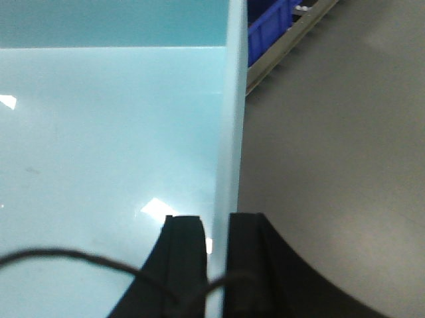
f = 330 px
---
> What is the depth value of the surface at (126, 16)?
Around 209 mm.
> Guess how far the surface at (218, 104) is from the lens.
Roughly 219 mm from the viewpoint.
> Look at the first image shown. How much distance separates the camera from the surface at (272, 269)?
82 mm from the camera.
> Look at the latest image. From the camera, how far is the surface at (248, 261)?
Maybe 84 mm.
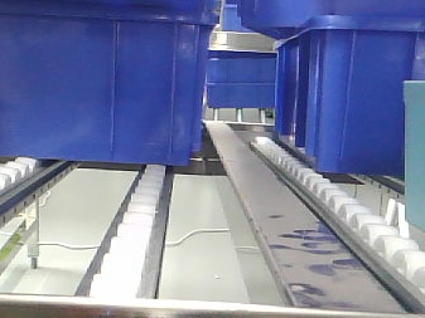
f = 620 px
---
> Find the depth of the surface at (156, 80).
Depth: 686 mm.
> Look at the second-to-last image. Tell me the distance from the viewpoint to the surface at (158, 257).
The camera is 87 mm from the surface at (158, 257).
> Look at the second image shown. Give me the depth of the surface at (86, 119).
It's about 695 mm away.
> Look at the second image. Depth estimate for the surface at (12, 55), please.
Around 656 mm.
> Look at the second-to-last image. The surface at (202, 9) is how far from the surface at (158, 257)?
The distance is about 160 mm.
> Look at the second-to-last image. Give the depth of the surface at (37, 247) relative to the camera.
Roughly 208 mm.
